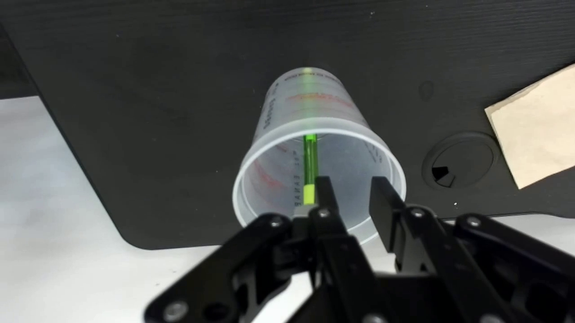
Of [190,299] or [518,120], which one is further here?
[518,120]

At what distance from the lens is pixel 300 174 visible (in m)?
0.248

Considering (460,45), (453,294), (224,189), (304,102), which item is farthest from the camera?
(224,189)

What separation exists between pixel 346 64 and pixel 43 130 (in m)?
0.801

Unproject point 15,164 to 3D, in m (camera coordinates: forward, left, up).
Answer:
(0.684, 0.568, -0.003)

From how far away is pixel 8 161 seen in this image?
69.1cm

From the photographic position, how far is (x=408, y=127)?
27.7cm

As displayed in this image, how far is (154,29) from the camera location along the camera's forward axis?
225 mm

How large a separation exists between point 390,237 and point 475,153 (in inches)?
8.00

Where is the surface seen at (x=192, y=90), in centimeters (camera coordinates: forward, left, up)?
(25.2, 7.4, 5.6)

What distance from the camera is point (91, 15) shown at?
0.718ft

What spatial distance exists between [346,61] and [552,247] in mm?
175

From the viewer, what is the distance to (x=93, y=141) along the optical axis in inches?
10.95

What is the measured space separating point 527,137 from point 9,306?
67.8 cm

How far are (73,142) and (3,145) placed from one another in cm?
63.5

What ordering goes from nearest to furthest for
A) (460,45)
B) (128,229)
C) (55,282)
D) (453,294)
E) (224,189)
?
(453,294)
(460,45)
(224,189)
(128,229)
(55,282)

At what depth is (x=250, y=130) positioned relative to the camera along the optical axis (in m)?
0.275

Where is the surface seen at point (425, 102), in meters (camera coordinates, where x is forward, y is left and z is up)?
(0.264, -0.109, 0.049)

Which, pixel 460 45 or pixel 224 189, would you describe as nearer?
pixel 460 45

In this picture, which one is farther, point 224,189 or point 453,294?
point 224,189

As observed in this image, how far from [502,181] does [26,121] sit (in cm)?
96.5

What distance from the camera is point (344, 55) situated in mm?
239

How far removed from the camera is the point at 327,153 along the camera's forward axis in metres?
0.250
